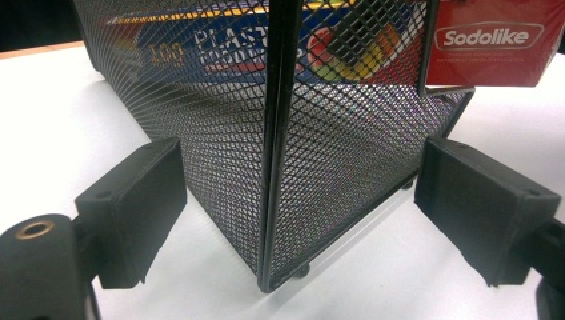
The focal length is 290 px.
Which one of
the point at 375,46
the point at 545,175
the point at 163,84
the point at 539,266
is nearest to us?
the point at 539,266

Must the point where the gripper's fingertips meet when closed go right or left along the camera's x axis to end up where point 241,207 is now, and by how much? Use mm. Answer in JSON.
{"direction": "left", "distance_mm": 23}

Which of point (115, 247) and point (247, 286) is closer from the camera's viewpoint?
point (115, 247)

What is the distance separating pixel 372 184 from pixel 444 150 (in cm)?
7.6

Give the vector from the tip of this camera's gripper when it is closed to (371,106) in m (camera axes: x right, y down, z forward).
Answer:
(0.029, -0.016, 0.001)

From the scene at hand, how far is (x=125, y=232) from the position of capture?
2.70 inches

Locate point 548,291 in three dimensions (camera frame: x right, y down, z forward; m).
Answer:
(0.056, 0.028, 0.061)

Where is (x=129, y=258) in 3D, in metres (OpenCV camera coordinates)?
(-0.038, 0.024, 0.071)

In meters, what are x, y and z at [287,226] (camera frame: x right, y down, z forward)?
(0.002, 0.027, 0.118)

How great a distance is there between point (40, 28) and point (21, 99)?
72.63 inches

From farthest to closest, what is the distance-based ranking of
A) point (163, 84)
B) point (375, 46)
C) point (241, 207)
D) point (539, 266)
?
1. point (163, 84)
2. point (241, 207)
3. point (375, 46)
4. point (539, 266)

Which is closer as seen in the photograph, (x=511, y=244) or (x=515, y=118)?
(x=511, y=244)

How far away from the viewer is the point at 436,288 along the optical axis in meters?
0.169

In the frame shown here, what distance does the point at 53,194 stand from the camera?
19.8 cm

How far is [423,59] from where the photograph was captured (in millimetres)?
110

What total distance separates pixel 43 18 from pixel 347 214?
2.133 meters

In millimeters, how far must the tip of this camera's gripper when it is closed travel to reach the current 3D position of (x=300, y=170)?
12

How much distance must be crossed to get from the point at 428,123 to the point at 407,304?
0.337 ft

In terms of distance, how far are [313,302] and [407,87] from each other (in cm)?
11.9

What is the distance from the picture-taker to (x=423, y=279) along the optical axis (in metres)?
0.173

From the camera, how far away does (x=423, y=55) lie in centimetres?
10.9

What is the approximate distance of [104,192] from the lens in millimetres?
68

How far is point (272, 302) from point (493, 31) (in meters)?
0.201

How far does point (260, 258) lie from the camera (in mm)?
126

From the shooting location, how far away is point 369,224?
0.201 metres

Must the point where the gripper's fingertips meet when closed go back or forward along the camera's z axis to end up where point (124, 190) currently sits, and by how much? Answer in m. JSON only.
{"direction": "back", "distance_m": 0.039}

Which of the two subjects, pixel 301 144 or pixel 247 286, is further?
pixel 247 286
